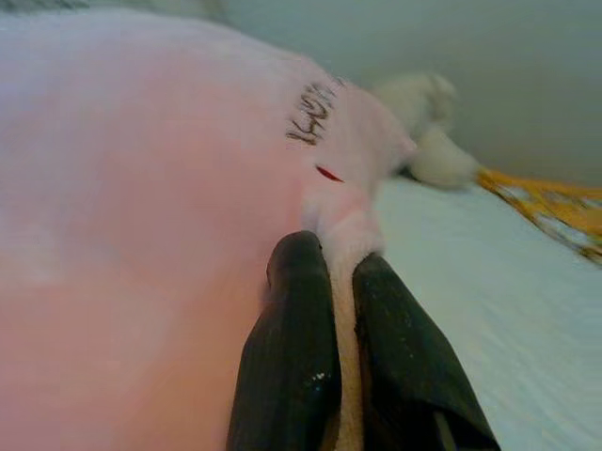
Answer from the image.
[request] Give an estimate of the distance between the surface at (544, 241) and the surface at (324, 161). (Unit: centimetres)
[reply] 86.2 centimetres
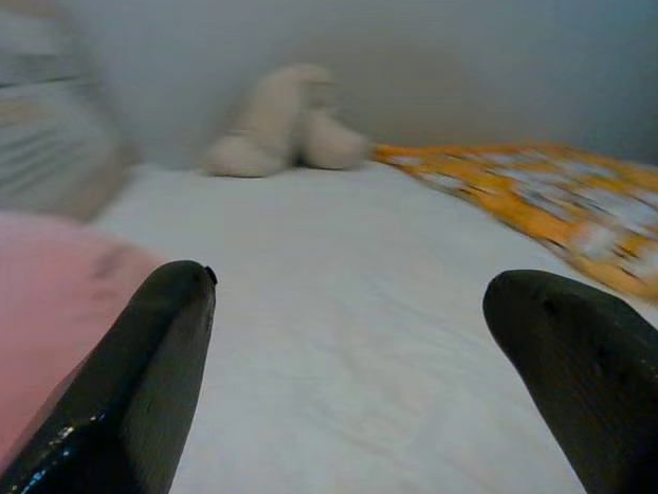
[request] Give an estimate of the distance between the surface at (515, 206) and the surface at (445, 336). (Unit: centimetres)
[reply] 49.4 centimetres
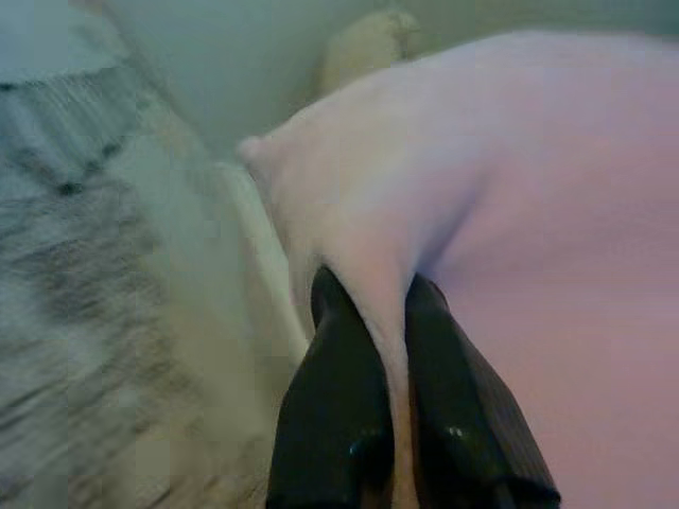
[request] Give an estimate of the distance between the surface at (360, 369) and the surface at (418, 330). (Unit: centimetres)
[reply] 1.2 centimetres
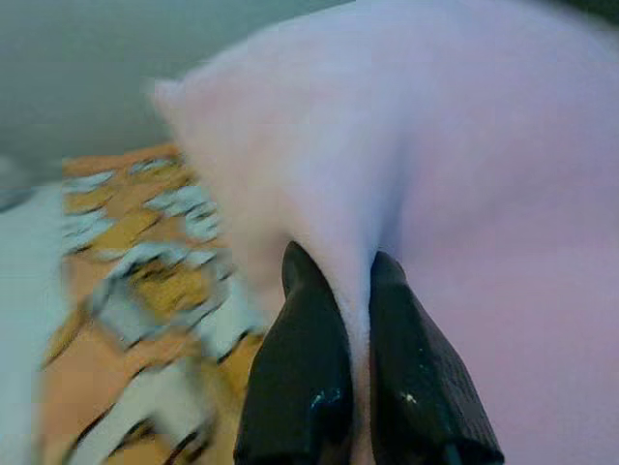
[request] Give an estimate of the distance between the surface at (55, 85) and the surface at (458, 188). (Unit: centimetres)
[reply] 105.8 centimetres
